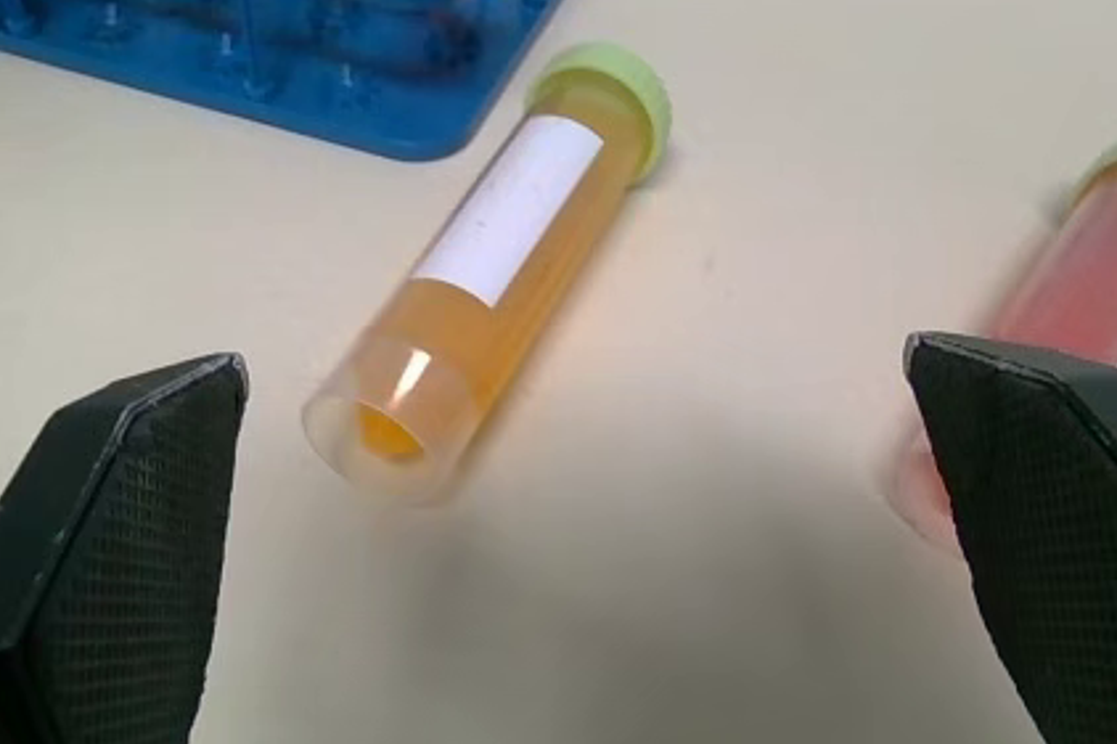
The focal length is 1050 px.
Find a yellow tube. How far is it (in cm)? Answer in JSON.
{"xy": [393, 419], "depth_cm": 17.7}
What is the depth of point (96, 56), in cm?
26.2
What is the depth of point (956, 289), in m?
0.233
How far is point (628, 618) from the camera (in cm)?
17.5
